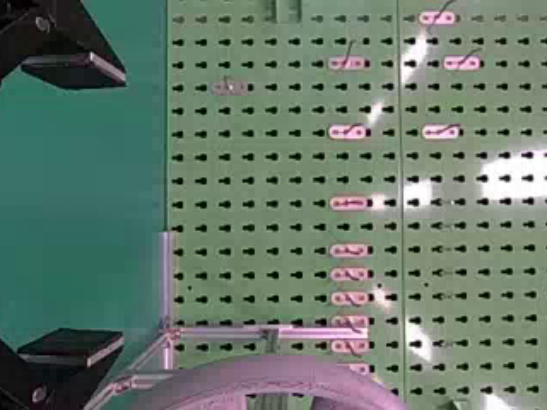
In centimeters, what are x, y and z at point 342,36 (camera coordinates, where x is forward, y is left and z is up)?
(78.3, -14.9, 36.1)

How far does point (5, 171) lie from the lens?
37.2 centimetres

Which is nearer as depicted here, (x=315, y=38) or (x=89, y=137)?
(x=89, y=137)

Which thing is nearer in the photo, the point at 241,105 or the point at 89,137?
the point at 89,137

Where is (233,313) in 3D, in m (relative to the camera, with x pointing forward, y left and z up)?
(0.777, 0.083, -0.228)

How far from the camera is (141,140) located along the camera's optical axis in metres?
0.672

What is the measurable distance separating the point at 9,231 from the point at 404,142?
0.688 metres

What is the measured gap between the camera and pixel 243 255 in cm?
77.9

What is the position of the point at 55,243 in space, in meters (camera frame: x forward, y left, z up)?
(0.438, 0.251, -0.045)

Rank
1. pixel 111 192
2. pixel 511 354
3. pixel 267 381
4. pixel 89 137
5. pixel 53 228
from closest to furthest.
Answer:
pixel 267 381, pixel 53 228, pixel 89 137, pixel 111 192, pixel 511 354

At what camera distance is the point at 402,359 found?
2.483ft

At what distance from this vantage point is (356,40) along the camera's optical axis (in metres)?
0.780

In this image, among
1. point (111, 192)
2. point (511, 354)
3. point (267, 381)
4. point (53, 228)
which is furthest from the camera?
point (511, 354)

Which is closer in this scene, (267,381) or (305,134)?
(267,381)

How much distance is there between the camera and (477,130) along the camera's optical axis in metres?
0.766

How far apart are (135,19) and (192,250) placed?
445 millimetres

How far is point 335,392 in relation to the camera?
220 mm

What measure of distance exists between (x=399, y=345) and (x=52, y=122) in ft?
2.380

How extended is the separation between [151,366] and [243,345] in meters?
0.182

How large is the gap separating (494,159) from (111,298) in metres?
0.779

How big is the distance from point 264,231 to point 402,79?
1.444 ft

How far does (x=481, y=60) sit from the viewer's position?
77.1cm

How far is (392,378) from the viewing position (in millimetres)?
757
